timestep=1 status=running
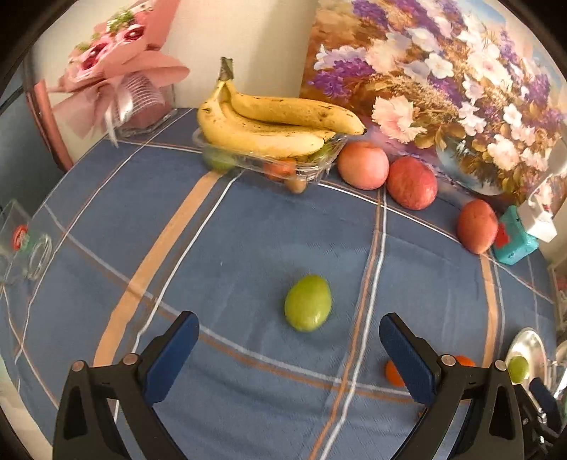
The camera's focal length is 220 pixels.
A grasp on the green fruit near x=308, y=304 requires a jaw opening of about 5 centimetres.
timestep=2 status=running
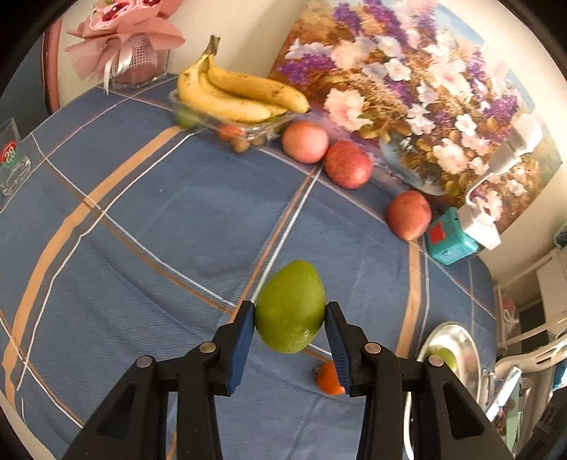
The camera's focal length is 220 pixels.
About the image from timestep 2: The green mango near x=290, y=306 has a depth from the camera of 10 centimetres.
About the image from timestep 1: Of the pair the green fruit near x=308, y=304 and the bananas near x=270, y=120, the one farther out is the bananas.
